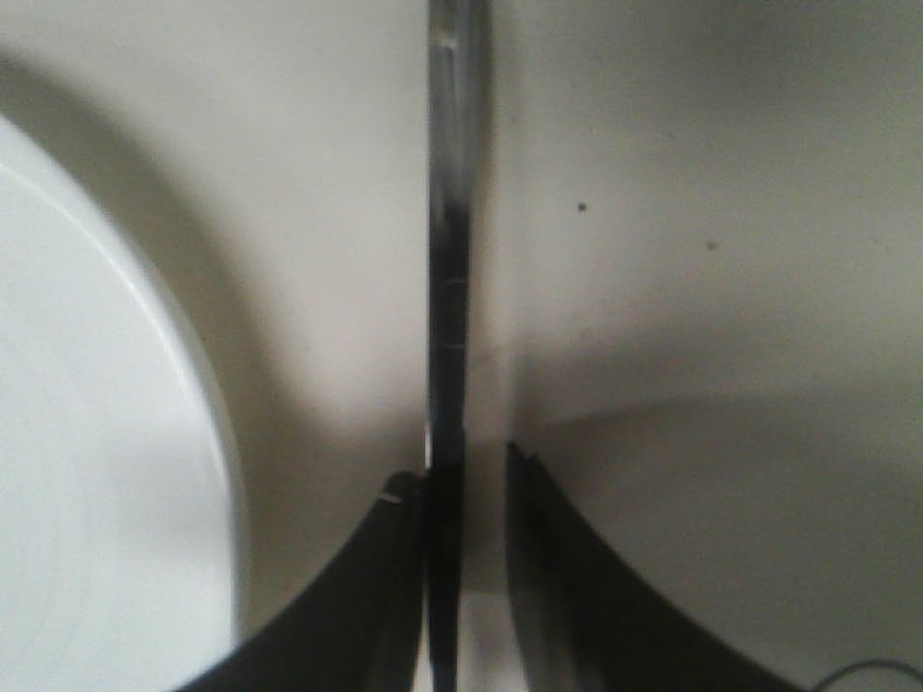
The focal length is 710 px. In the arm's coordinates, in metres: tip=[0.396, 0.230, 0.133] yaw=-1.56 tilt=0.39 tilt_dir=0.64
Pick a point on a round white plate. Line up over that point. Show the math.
Round white plate: at (120, 518)
Where the gripper would land: (488, 506)
Error right in the image: about -0.067 m
Error up in the image: about -0.003 m
Image right, in the arm's axes = (cos(yaw), sin(yaw)) = (cos(-1.56), sin(-1.56)) = (0.011, -1.000)
Image up, in the arm's axes = (-sin(yaw), cos(yaw)) = (1.000, 0.011)
Move = error right * image right + error up * image up = -0.067 * (0.011, -1.000) + (-0.003) * (1.000, 0.011) = (-0.004, 0.067) m
New position = tip + move = (0.396, 0.230) + (-0.004, 0.067) = (0.392, 0.297) m
Length of the move = sqrt((-0.004)^2 + 0.067^2) = 0.067 m
Lined up already (within 0.02 m)? 0.067 >= 0.02, so no
